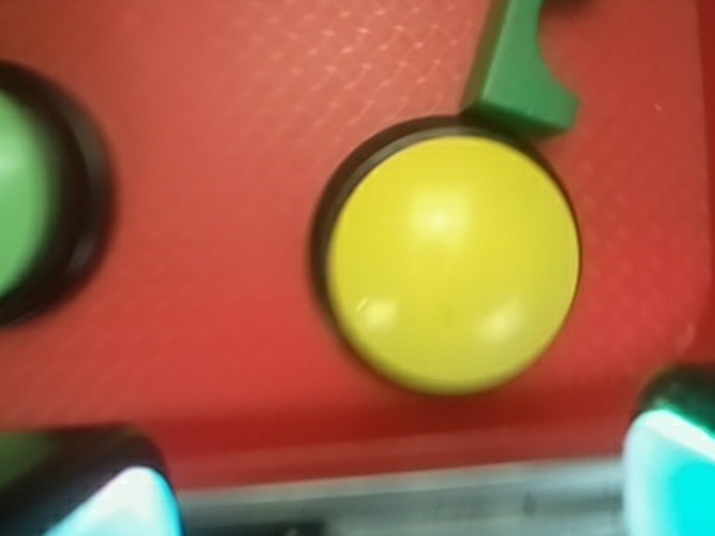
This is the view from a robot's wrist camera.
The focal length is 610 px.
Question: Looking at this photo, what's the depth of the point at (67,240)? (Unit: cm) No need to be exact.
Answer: 18

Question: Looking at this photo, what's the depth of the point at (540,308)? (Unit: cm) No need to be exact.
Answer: 16

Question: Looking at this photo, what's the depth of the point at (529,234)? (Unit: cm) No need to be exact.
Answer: 16

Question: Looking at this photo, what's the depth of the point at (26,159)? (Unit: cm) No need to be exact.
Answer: 17

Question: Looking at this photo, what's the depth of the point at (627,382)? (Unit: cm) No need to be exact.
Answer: 20

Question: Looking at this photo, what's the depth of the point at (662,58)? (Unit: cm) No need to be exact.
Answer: 20

